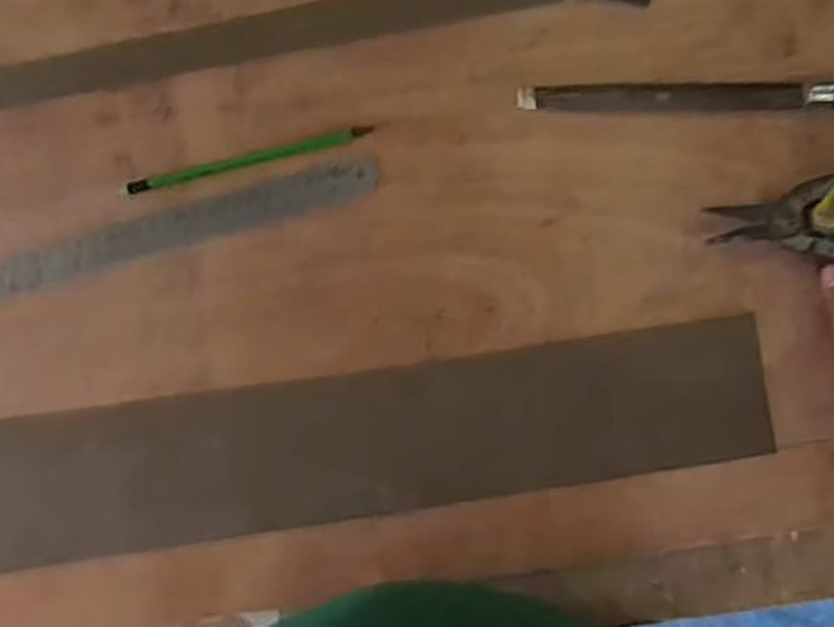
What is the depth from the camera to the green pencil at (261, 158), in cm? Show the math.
Opposite edges: (124, 190), (375, 128)
Real size parallel to the image plane: about 17.8 cm
Size in pixels = sqrt((375 - 124)^2 + (190 - 128)^2) = 259 px
Focal length: about 840 px
Depth = focal length * real size / size in pixels = 840 * 17.8 / 259 = 57.7 cm
